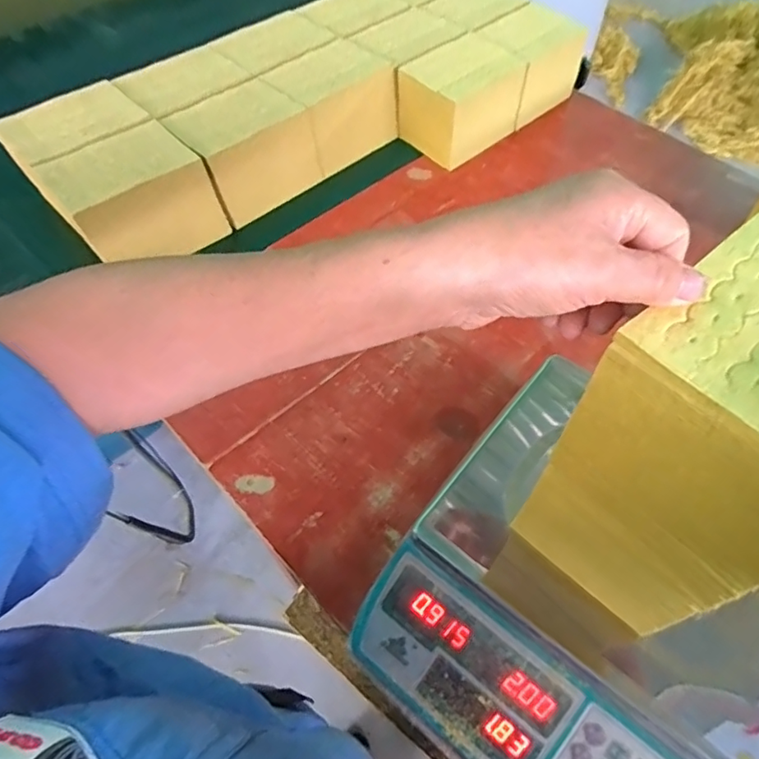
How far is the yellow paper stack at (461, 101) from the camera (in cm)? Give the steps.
Endpoints: (462, 36), (461, 164)
Real size ≈ 20.1 cm
Size in pixels = √((462 - 461)² + (164 - 36)²) = 128 px
Focal length ≈ 530 px
Distance from the camera = focal length · real size / size in pixels = 530 · 20.1 / 128 = 83.2 cm
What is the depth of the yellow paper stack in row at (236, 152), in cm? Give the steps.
Endpoints: (219, 93), (283, 203)
Real size ≈ 18.0 cm
Size in pixels = √((283 - 219)² + (203 - 93)²) = 127 px
Distance from the camera = focal length · real size / size in pixels = 530 · 18.0 / 127 = 75.1 cm
